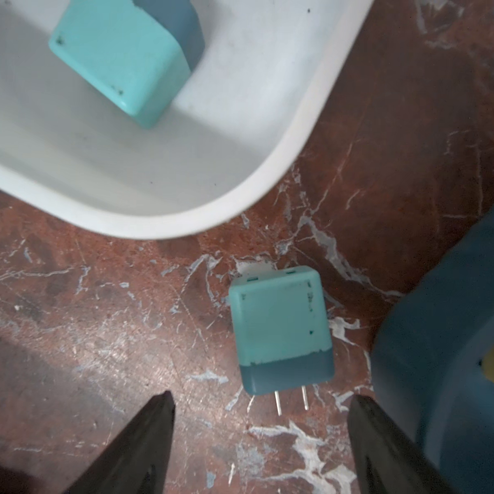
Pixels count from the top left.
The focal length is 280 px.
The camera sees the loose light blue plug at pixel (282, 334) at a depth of 11.7 cm.
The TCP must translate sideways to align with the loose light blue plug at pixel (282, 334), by 0.9 cm to the right.
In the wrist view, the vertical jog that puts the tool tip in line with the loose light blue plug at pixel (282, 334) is 0.6 cm up.
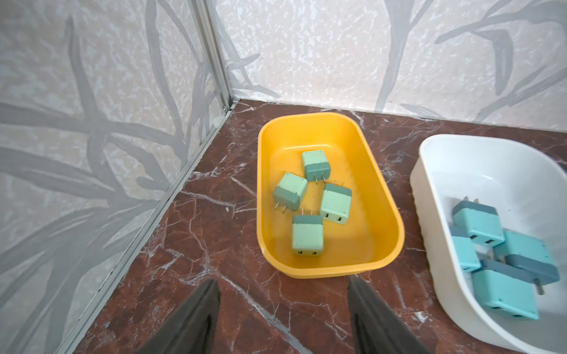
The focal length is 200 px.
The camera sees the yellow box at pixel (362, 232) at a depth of 27.9 cm.
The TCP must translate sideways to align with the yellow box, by 11.2 cm to the right.
